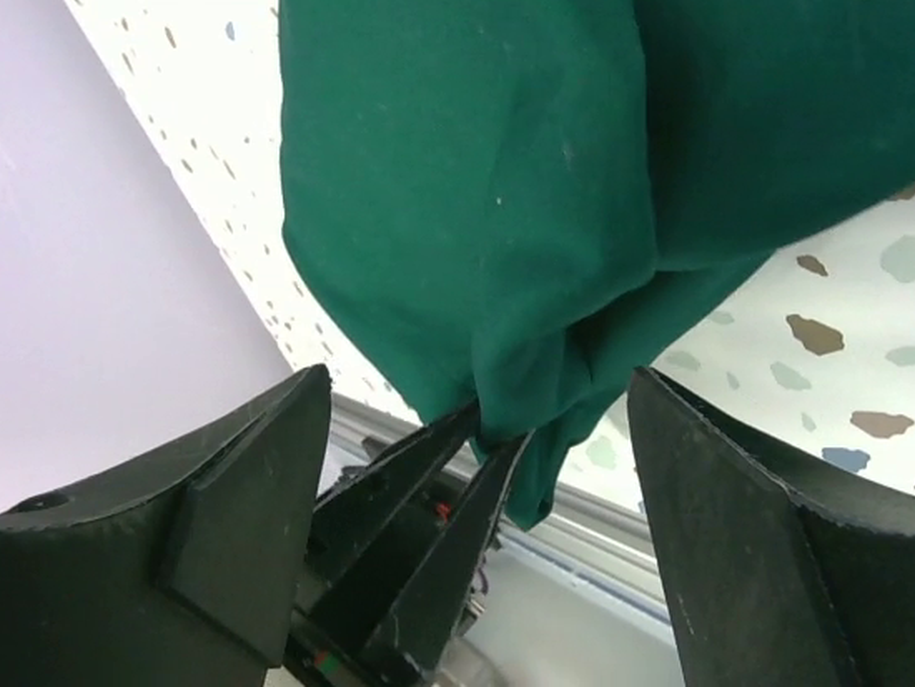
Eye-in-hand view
- Along the approach vector, what's the offset from the TCP to the fabric seen at (609,97)? Tell me briefly.
- About 0.030 metres.
- sideways move needed to align with the fabric seen at (609,97)? Reply in plain English.
- 0.026 metres right to line up with the fabric seen at (609,97).
